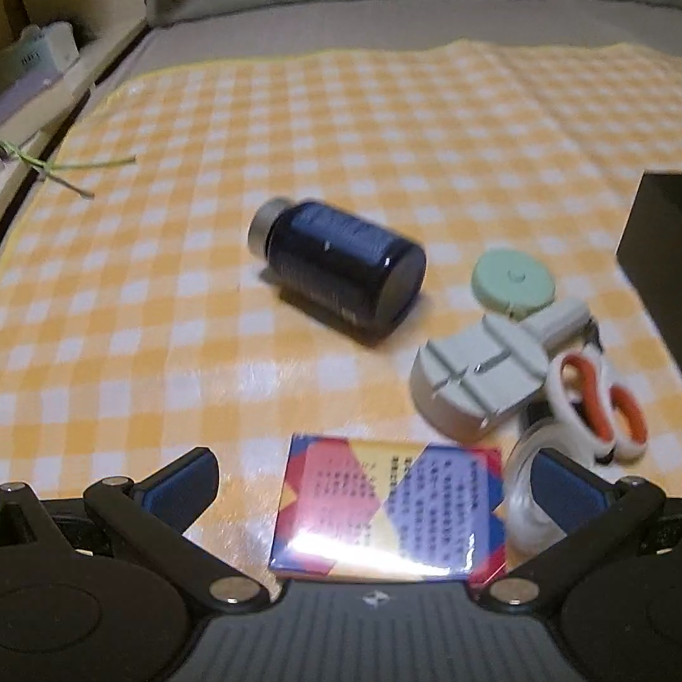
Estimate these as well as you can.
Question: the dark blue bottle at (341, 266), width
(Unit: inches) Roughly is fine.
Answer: The dark blue bottle at (341, 266): about 2 in.

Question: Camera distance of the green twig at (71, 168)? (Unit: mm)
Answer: It's roughly 368 mm from the lens.

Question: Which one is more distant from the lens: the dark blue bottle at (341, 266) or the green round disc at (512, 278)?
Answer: It would be the green round disc.

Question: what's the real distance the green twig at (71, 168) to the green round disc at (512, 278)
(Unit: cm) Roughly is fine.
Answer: Around 41 cm.

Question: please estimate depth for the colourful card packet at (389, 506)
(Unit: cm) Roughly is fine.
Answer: Its depth is about 17 cm.

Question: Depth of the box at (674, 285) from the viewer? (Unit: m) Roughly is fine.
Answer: 0.23 m or so.

